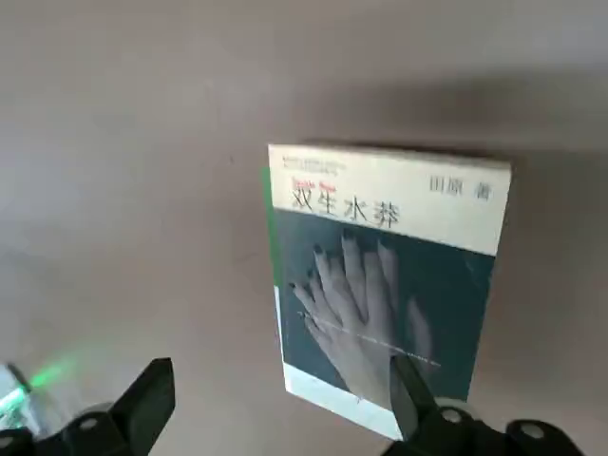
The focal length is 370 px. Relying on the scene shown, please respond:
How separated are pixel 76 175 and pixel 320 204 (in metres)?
0.451

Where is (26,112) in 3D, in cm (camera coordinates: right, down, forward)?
(-43.1, -18.1, 56.4)

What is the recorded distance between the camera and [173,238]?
1.545 feet

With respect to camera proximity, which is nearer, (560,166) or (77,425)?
(77,425)

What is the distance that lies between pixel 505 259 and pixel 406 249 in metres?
0.087

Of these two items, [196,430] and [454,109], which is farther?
[196,430]

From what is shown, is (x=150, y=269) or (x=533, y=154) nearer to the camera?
(x=533, y=154)

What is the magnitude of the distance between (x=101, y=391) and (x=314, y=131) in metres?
0.778

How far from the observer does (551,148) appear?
0.764 ft

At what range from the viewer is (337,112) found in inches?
11.85

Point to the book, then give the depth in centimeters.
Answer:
(389, 284), 26.3 centimeters

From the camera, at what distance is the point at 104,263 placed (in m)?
0.587

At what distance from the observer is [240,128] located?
357 millimetres

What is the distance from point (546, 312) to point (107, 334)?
687 mm

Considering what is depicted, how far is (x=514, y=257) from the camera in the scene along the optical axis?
268 mm

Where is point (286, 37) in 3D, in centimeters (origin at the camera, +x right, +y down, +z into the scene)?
(-1.5, -15.9, 30.2)

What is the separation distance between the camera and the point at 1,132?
62.7 centimetres

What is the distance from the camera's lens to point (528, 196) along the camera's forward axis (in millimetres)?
250
